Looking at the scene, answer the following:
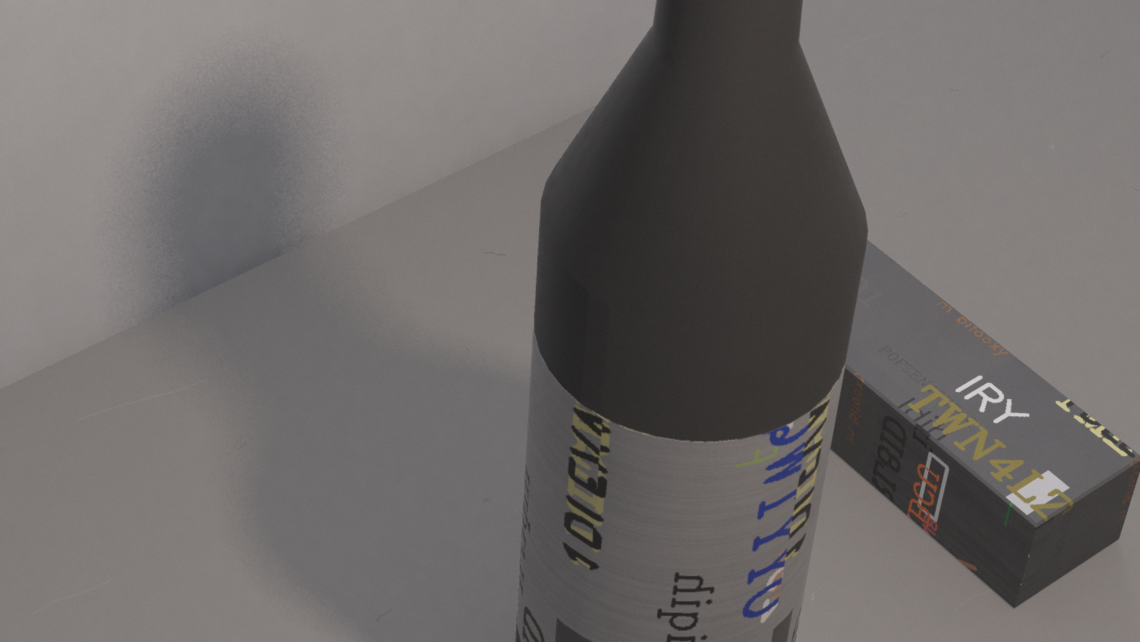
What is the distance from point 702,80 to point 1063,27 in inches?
17.83

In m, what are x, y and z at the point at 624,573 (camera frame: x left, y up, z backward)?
(-0.013, -0.062, -0.606)

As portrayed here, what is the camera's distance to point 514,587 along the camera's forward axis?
0.73m

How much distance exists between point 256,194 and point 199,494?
109 millimetres

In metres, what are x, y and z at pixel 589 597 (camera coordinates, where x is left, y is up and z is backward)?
(-0.005, -0.069, -0.618)

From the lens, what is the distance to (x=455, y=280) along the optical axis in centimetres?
82.6

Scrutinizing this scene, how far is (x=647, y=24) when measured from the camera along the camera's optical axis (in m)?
0.89

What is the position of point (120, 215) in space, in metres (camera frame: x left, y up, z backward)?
(0.140, 0.033, -0.769)

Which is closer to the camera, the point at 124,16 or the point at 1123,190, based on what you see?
the point at 124,16

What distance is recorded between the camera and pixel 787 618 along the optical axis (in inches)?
25.20

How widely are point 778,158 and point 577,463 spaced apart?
0.323 feet

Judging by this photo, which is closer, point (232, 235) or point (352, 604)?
point (352, 604)

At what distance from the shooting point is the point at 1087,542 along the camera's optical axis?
0.74m

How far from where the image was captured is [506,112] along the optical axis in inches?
34.06

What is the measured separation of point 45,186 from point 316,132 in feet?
0.33

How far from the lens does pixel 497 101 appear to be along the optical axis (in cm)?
85.9

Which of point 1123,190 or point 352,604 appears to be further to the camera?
point 1123,190

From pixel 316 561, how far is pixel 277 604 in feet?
0.06

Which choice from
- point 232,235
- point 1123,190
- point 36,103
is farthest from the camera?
point 1123,190

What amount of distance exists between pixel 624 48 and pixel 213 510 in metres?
0.24

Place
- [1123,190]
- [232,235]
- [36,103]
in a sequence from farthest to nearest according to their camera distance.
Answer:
[1123,190] > [232,235] > [36,103]

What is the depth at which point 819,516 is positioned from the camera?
0.76 m

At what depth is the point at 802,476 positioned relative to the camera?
597 millimetres
